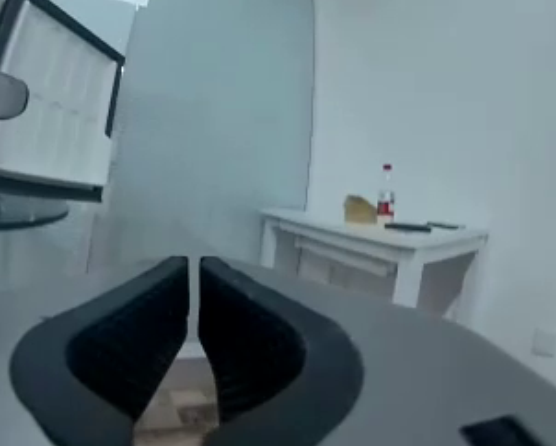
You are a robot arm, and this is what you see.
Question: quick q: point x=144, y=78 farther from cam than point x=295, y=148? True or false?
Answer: false

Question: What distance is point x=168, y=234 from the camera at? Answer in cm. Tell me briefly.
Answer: Around 117.6 cm.

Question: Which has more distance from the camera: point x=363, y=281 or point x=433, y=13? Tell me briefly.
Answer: Point x=363, y=281, by depth.

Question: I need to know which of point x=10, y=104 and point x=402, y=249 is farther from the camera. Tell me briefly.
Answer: Farther: point x=402, y=249

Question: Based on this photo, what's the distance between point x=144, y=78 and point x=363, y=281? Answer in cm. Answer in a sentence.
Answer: I get 148.4 cm.

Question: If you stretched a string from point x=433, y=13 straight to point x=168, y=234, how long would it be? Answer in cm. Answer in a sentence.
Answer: It comes to 160.6 cm.

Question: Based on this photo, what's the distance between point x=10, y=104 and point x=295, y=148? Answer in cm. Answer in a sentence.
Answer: I'd say 150.1 cm.

